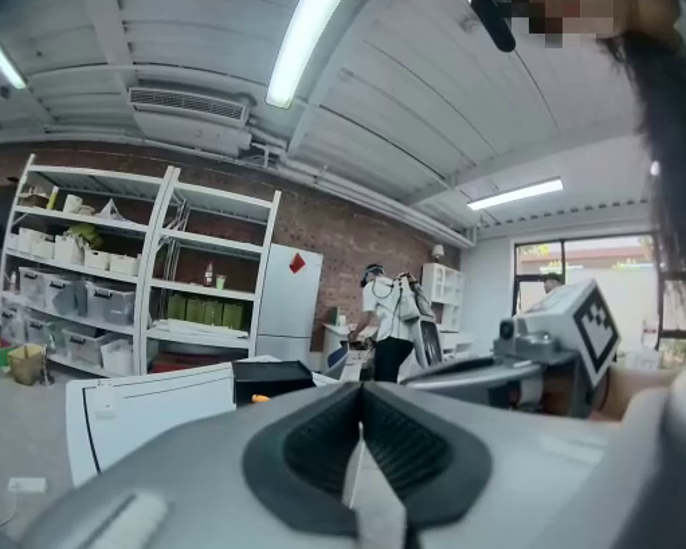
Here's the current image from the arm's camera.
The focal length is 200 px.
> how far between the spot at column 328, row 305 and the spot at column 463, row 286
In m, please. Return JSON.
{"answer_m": 3.04}
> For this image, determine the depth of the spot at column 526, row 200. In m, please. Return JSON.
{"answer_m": 2.38}
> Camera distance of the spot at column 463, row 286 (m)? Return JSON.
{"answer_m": 3.92}
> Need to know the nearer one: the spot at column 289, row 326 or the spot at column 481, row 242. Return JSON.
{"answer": "spot at column 289, row 326"}
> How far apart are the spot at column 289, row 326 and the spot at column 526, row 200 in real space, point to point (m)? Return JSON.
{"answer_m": 3.79}
